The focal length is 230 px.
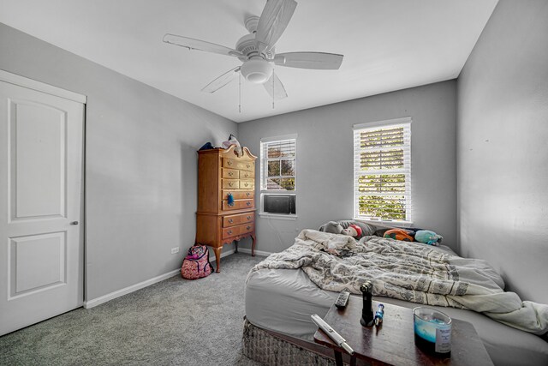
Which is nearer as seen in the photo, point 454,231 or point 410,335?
point 410,335

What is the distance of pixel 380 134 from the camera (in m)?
3.33

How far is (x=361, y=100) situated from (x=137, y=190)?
3430mm

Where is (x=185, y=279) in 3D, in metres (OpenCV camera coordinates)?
(-1.24, 1.35, 3.14)

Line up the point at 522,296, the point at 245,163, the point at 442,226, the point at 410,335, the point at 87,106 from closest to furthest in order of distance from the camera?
the point at 410,335, the point at 522,296, the point at 87,106, the point at 442,226, the point at 245,163

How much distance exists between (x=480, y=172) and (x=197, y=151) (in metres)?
3.59

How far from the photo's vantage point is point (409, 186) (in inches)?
123

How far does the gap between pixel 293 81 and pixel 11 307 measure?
3597mm

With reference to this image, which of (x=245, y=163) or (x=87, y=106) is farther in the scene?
(x=245, y=163)

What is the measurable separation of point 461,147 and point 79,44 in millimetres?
4213

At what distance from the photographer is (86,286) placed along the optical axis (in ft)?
7.84

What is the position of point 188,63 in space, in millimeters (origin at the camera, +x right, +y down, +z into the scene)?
(-929, -1307, 2455)

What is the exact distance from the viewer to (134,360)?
1671 mm

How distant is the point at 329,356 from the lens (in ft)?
4.49

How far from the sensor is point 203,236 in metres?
3.58

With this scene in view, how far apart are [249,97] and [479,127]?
271 centimetres

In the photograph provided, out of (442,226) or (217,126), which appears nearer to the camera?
(442,226)

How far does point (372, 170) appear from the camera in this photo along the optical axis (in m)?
3.37

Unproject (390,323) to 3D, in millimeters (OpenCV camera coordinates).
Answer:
(514, 622, 997)

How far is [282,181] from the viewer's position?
4.21 metres

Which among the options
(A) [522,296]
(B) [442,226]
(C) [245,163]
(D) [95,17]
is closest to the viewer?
(A) [522,296]

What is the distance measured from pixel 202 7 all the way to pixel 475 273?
2.76 metres

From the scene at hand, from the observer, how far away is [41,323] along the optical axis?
82.7 inches
